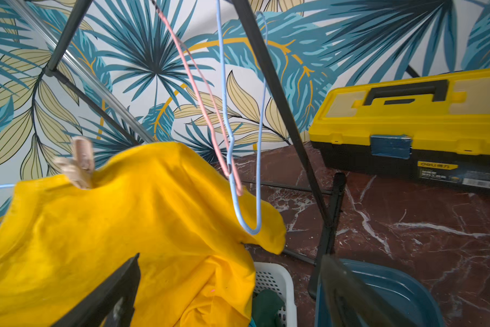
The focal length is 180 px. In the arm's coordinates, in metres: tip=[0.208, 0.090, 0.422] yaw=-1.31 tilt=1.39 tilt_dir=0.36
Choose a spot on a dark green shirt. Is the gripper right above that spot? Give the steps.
Dark green shirt: at (267, 304)
Where the gripper would land: below the image
Gap right in the image ≈ -0.106 m
Gap up in the image ≈ 0.086 m
Image right, in the arm's axes = (cos(yaw), sin(yaw)) = (cos(-1.31), sin(-1.31)) = (0.258, -0.966)
Image up, in the arm's axes = (-sin(yaw), cos(yaw)) = (0.966, 0.258)
Move = gap right × image right + gap up × image up = -0.106 × (0.258, -0.966) + 0.086 × (0.966, 0.258) = (0.056, 0.125) m
Goal = tip + move = (0.208, 0.090) + (0.056, 0.125) = (0.264, 0.215) m
Length of the move = √(0.056² + 0.125²) = 0.137 m
Lined up (within 0.02 m)? 0.137 ≥ 0.02, so no
